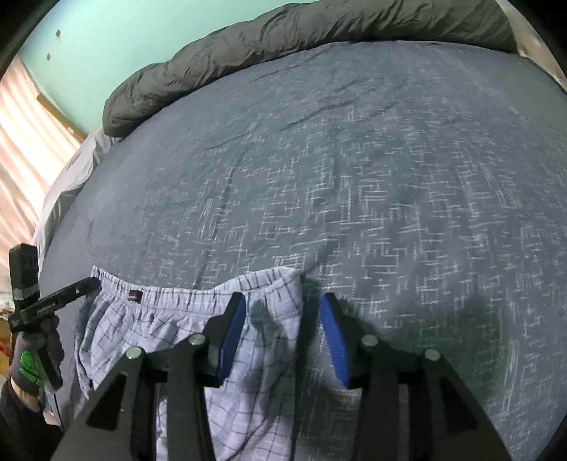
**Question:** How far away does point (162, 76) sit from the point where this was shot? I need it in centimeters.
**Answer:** 49.9 centimeters.

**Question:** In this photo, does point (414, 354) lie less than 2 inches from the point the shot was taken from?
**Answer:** No.

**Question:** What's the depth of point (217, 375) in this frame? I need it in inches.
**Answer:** 2.5 inches.

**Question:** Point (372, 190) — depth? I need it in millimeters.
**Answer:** 146 millimeters.

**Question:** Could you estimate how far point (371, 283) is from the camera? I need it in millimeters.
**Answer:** 116 millimeters.

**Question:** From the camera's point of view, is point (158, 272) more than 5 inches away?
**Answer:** Yes.

